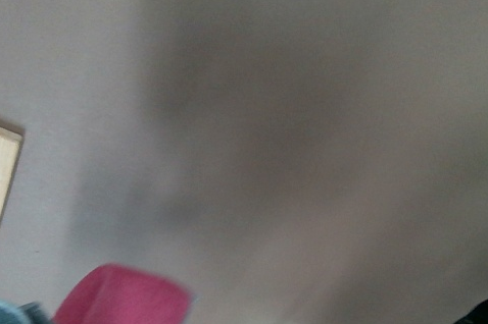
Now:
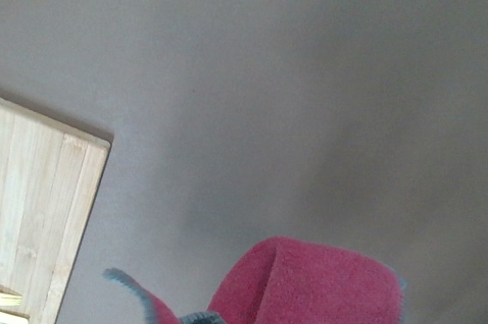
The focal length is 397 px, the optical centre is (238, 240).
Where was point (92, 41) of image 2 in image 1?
[0, 50]
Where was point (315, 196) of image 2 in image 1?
[205, 185]
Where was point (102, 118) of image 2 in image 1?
[13, 115]
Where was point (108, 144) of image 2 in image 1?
[20, 137]
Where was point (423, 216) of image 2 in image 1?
[295, 204]
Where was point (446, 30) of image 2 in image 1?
[295, 59]
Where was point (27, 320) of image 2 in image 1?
out of view
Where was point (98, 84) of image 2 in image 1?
[8, 86]
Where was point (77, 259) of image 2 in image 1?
out of view
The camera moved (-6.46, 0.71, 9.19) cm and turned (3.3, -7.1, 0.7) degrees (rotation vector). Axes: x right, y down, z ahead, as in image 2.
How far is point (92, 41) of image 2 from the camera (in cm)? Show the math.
Same point in image 1: (0, 50)
Lens distortion: small
Corrected for the turn = (0, 50) rotated by (-3.3, 7.1, -0.7) degrees = (65, 90)
Parallax in y = 90 − 41 = 49 px
Pixels from centre = 90 − 240 = -150 px
Depth = (focal length × move down − pixels from centre × move ahead) / parallax = (397 × 0.71 − (-150) × 9.19) / 49 = (281.87 − (-1378.5)) / 49 = 1660.37 / 49 = 33.9 cm
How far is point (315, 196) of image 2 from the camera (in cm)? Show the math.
Same point in image 1: (205, 185)
Lens distortion: small
Corrected for the turn = (205, 185) rotated by (-3.3, 7.1, -0.7) degrees = (254, 208)
Parallax in x = 254 − 315 = -61 px
Pixels from centre = 254 − 238 = 16 px
Depth = (focal length × move right − pixels from centre × move ahead) / parallax = (397 × (-6.46) − 16 × 9.19) / (-61) = (-2564.62 − 147.04) / (-61) = -2711.66 / (-61) = 44.5 cm
